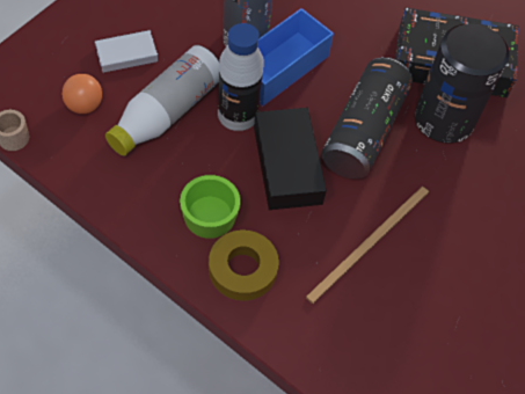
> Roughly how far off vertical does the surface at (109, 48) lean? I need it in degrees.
90
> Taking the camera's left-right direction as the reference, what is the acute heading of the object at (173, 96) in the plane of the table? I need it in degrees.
51
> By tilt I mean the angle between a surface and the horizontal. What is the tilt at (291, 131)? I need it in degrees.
0
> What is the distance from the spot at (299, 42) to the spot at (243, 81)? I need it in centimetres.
16.5
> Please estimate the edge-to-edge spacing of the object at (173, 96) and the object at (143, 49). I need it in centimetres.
3.4
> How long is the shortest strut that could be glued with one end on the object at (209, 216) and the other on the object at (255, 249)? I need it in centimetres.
0.6
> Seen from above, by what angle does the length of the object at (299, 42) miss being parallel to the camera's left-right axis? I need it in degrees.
44
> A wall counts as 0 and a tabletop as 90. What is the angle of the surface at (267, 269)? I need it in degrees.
90
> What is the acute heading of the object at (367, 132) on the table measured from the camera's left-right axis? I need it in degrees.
65
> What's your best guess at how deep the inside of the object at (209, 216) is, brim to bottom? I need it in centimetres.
2.9
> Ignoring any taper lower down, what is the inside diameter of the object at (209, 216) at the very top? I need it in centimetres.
5.0
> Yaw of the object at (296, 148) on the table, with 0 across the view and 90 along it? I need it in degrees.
81
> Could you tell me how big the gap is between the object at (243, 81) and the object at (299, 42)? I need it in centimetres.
0.5
